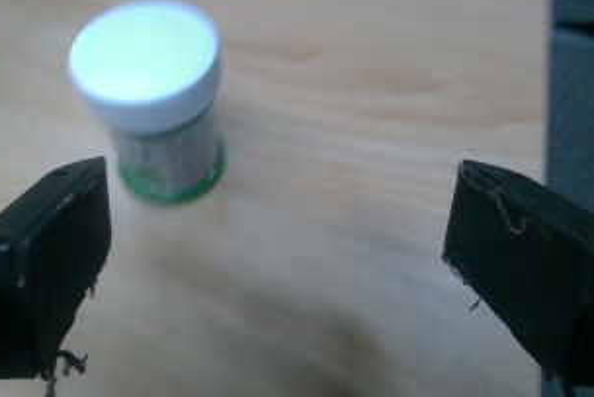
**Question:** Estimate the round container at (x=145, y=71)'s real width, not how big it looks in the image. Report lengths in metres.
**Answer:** About 0.033 metres.

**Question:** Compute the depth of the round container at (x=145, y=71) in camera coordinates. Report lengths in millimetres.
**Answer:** About 111 millimetres.

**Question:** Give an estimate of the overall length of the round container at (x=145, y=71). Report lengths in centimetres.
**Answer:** About 6.5 centimetres.

